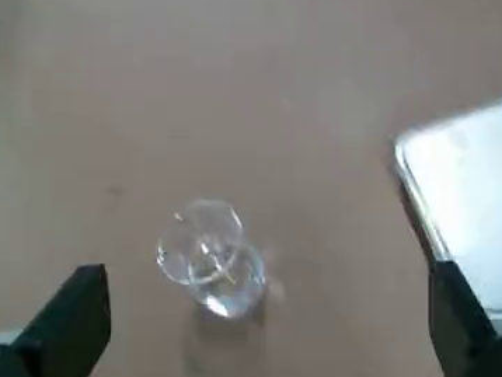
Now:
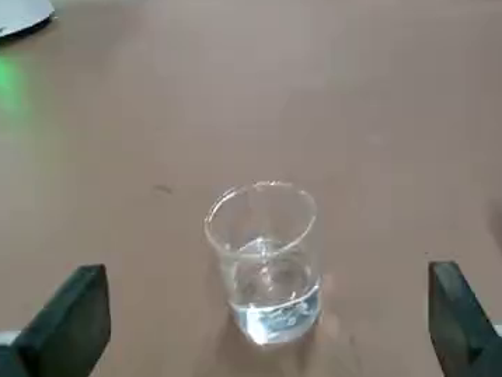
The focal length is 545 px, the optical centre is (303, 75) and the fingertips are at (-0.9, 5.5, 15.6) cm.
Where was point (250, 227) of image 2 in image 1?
[197, 237]
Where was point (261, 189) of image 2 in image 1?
[197, 208]
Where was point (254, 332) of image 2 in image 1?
[220, 310]
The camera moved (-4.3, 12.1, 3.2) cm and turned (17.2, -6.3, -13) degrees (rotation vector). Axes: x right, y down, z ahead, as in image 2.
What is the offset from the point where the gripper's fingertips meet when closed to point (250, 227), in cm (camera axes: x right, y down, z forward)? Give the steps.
Same point in image 1: (197, 237)
Lens distortion: small
With the camera's turn undone = (197, 237) rotated by (-17.2, 6.3, 13) degrees = (190, 405)
Parallax in y = 405 − 227 = 178 px
Pixels from centre = 405 − 75 = 330 px
Depth = (focal length × move down − pixels from centre × move ahead) ÷ parallax = (545 × 12.1 − 330 × 3.2) ÷ 178 = (6594.5 − 1056) ÷ 178 = 5538.5 ÷ 178 = 31.1 cm
Right of the camera = (x − centre x) × depth ÷ focal length = (250 − 303) × 31.1 ÷ 545 = -3.0 cm
Down from the camera = (y − centre y) × depth ÷ focal length = (227 − 75) × 31.1 ÷ 545 = 8.7 cm
Offset = (right, down, depth) − fingertips = (-3.0, 8.7, 31.1) − (-0.9, 5.5, 15.6) = (-2.1, 3.2, 15.5) cm
Between the fingers? no
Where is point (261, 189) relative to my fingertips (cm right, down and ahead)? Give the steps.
Same point in image 1: (197, 208)
Lens distortion: small
With the camera's turn undone = (197, 208) rotated by (-17.2, 6.3, 13) degrees = (199, 370)
Parallax in y = 370 − 189 = 181 px
Pixels from centre = 370 − 75 = 295 px
Depth = (focal length × move down − pixels from centre × move ahead) ÷ parallax = (545 × 12.1 − 295 × 3.2) ÷ 181 = (6594.5 − 944) ÷ 181 = 5650.5 ÷ 181 = 31.2 cm
Right of the camera = (x − centre x) × depth ÷ focal length = (261 − 303) × 31.2 ÷ 545 = -2.4 cm
Down from the camera = (y − centre y) × depth ÷ focal length = (189 − 75) × 31.2 ÷ 545 = 6.5 cm
Offset = (right, down, depth) − fingertips = (-2.4, 6.5, 31.2) − (-0.9, 5.5, 15.6) = (-1.5, 1.0, 15.6) cm
Between the fingers? no
